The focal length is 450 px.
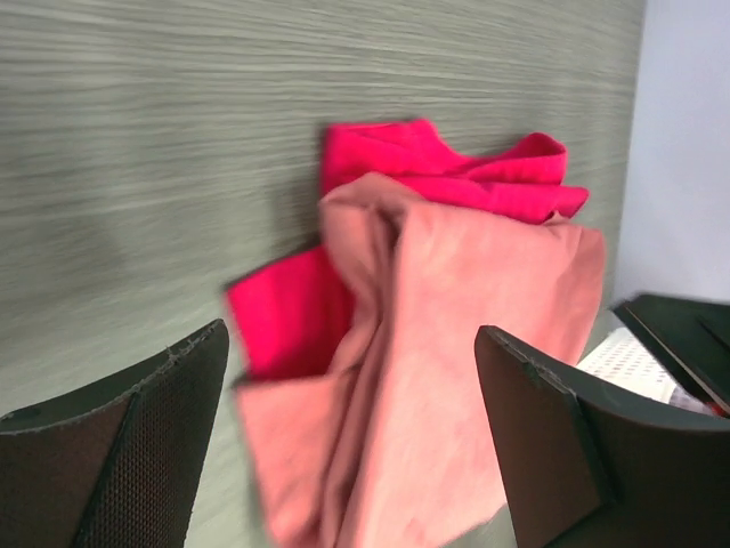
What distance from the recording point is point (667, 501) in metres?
0.061

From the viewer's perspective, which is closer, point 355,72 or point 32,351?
point 32,351

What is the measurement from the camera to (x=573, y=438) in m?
0.083

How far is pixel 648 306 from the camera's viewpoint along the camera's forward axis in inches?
10.45

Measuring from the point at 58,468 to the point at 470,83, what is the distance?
0.956 ft

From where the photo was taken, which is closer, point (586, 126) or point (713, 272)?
point (586, 126)

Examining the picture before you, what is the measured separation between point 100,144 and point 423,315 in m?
0.145

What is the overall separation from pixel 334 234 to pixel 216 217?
0.168 feet

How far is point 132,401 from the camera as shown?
84mm

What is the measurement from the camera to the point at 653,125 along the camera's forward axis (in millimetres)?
526

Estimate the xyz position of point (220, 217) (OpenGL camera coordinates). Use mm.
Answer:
(-61, 25, -188)

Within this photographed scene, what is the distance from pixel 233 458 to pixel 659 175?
1.858 ft

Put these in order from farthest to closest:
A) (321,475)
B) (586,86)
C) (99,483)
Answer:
(586,86) → (321,475) → (99,483)

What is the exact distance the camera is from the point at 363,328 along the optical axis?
20.7 centimetres

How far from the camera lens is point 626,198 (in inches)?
22.17

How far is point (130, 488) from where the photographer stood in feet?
0.273

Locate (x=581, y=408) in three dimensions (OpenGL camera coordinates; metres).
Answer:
(0.039, -0.024, -0.081)
